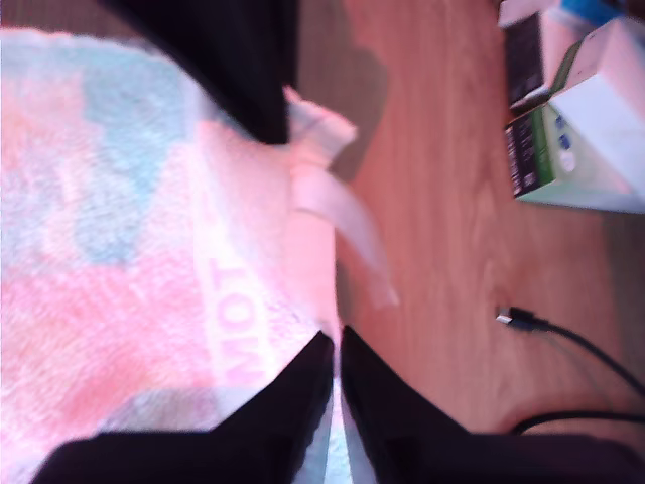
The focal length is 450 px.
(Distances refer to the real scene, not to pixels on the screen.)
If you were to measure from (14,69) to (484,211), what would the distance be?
0.771ft

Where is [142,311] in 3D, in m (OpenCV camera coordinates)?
(-0.066, 0.024, 0.163)

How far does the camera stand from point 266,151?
0.155 metres

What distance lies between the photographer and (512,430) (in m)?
0.243

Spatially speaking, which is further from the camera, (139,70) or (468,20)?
(468,20)

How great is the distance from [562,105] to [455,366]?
0.527 feet

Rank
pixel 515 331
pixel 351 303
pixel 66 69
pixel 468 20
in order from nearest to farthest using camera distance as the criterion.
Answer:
pixel 66 69, pixel 351 303, pixel 515 331, pixel 468 20

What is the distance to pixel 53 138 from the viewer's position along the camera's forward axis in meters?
0.161

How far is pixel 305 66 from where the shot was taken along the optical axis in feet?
0.769

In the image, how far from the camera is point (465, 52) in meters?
0.294

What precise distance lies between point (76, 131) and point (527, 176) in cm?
23.9

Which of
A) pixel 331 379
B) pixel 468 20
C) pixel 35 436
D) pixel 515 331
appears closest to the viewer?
pixel 331 379

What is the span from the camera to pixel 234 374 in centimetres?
16.8

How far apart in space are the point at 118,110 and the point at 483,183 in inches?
7.95

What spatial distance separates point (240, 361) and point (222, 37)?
0.360 ft

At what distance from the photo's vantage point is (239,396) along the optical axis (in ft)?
0.550

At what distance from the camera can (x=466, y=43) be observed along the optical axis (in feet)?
0.973

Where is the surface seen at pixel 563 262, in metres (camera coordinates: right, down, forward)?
(0.150, 0.012, 0.294)

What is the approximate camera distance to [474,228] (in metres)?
0.264

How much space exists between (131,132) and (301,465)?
0.139 meters

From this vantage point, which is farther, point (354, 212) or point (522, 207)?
point (522, 207)

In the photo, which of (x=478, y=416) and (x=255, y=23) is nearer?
(x=255, y=23)

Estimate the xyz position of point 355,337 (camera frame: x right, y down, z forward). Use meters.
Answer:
(0.007, 0.025, 0.121)
